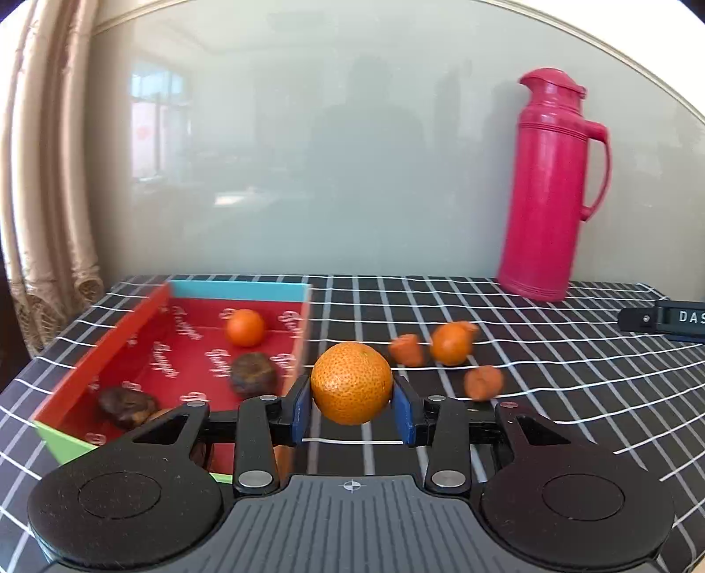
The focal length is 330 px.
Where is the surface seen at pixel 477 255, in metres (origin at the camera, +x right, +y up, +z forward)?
(0.220, 0.085, 0.545)

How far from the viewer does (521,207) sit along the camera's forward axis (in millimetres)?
439

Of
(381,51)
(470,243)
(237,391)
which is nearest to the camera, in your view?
(237,391)

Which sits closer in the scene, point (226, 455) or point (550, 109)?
point (226, 455)

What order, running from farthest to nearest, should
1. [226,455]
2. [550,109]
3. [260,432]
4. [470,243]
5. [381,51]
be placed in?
[470,243], [381,51], [550,109], [226,455], [260,432]

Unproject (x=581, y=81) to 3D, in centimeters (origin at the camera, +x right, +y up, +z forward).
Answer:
(43.5, 42.4, 40.0)

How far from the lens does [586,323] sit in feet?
1.274

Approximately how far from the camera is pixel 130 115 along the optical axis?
16.22 inches

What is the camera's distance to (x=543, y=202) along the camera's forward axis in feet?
1.347

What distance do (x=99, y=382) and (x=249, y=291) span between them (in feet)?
0.577

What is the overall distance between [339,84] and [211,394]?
0.460 meters

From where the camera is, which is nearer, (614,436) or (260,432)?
(260,432)

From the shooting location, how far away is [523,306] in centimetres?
43.4

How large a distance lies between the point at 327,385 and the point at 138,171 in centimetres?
56.5

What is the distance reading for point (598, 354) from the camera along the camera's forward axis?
316mm

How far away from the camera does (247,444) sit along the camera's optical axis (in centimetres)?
7.3

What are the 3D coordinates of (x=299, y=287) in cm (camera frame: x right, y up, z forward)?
(-5.3, 1.7, 32.2)

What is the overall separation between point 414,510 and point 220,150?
0.547 m

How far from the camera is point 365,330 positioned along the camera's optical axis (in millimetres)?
363

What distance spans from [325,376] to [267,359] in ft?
0.476

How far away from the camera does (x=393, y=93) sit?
1.423ft

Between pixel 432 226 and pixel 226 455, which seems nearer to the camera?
pixel 226 455

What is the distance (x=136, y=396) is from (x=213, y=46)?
0.528 m
